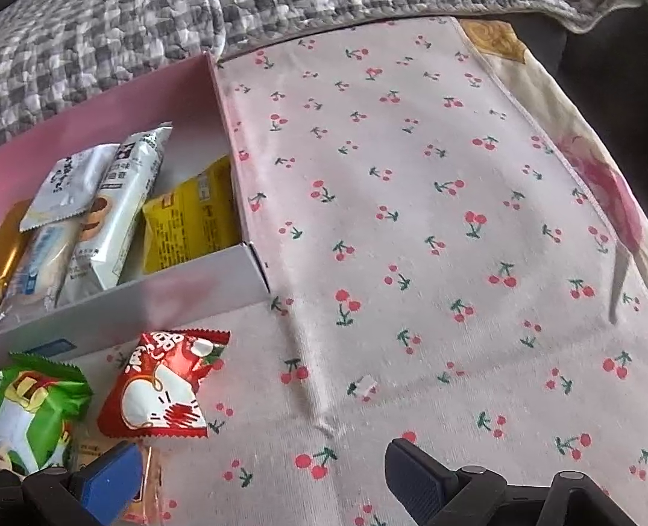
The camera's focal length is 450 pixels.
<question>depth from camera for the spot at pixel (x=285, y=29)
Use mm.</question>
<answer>332 millimeters.</answer>
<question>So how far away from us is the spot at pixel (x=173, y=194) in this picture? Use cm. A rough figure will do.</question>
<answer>24 centimeters.</answer>
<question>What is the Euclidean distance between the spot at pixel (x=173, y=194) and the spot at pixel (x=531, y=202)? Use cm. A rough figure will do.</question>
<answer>20 centimeters.</answer>
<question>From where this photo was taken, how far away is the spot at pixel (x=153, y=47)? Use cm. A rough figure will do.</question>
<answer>33 centimeters.</answer>
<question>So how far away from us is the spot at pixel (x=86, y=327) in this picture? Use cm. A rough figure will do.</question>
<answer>20 centimeters.</answer>
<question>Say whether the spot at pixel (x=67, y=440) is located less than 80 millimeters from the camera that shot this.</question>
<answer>No.</answer>
